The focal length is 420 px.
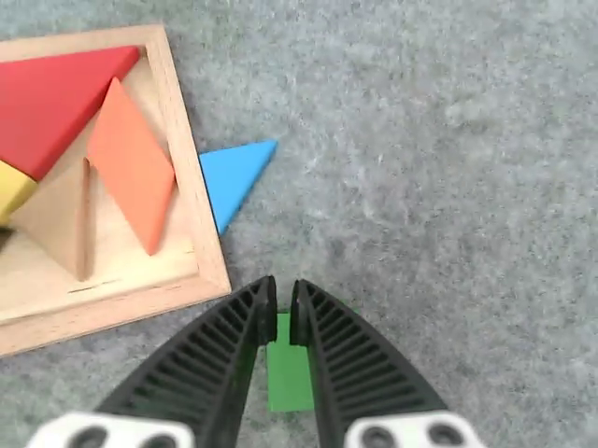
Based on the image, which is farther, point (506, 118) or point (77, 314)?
point (506, 118)

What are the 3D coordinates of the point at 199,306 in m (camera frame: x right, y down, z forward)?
(-0.038, 0.034, 0.168)

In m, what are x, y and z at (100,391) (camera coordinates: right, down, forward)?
(-0.071, 0.063, 0.155)

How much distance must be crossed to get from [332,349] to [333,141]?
4.50 inches

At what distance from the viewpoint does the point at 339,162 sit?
191mm

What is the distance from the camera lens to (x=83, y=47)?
0.182 m

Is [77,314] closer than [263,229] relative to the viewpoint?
Yes

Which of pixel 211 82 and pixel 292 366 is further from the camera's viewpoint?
pixel 211 82

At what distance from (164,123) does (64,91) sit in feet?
0.131

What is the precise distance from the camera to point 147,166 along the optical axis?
0.172 m

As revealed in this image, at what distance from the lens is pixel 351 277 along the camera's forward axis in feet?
0.590

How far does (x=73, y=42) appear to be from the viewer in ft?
0.599

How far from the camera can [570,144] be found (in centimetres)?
21.0

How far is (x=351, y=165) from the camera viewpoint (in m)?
0.191

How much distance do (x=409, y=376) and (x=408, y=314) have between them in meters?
0.094

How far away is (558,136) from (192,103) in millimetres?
177

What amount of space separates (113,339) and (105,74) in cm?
10.7

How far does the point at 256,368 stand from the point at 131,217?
3.01 inches

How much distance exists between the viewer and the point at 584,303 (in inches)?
7.61

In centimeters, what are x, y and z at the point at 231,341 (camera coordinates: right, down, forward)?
(-1.5, 2.9, 10.1)

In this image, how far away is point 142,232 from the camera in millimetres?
166
